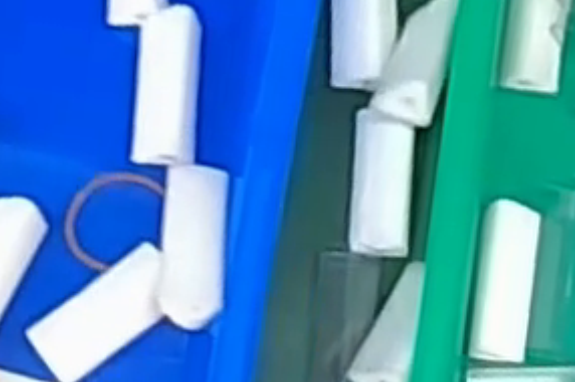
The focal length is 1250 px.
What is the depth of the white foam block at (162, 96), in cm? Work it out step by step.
Opposite edges: (172, 6), (161, 168)
Actual size ≈ 4.9 cm
Size in the image = √((172 - 161)² + (168 - 6)²) = 162 px
Distance = focal length · actual size / size in the image = 1250 · 4.9 / 162 = 37.8 cm
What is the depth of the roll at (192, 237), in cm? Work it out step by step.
Opposite edges: (196, 164), (188, 330)
Actual size ≈ 4.8 cm
Size in the image = √((196 - 188)² + (330 - 164)²) = 166 px
Distance = focal length · actual size / size in the image = 1250 · 4.8 / 166 = 36.1 cm
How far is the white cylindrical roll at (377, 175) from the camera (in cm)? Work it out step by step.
Opposite edges: (387, 116), (376, 258)
Actual size ≈ 4.3 cm
Size in the image = √((387 - 376)² + (258 - 116)²) = 142 px
Distance = focal length · actual size / size in the image = 1250 · 4.3 / 142 = 37.9 cm
